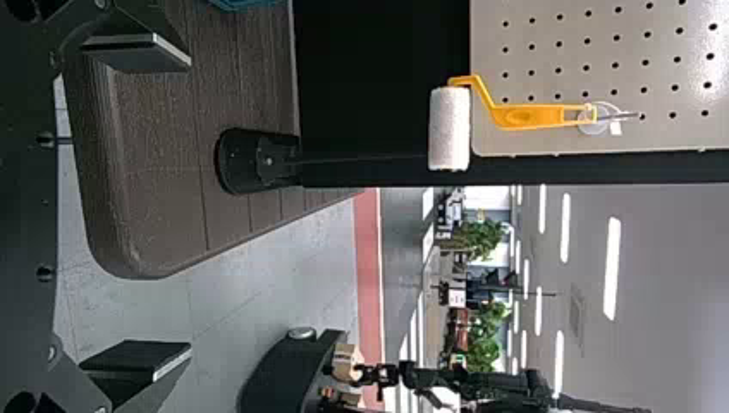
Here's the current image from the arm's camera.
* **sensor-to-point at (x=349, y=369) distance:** 1.84 meters
